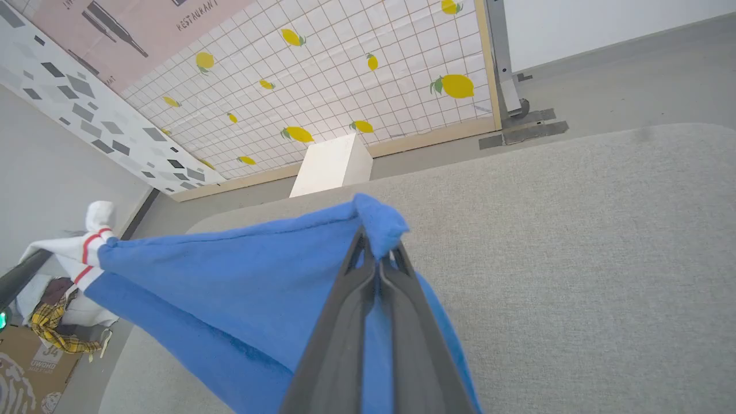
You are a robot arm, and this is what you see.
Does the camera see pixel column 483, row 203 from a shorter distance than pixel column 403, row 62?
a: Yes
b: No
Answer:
a
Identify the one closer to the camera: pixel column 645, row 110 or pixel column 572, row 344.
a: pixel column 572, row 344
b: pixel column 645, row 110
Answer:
a
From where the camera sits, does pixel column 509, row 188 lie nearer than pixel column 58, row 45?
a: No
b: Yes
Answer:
b
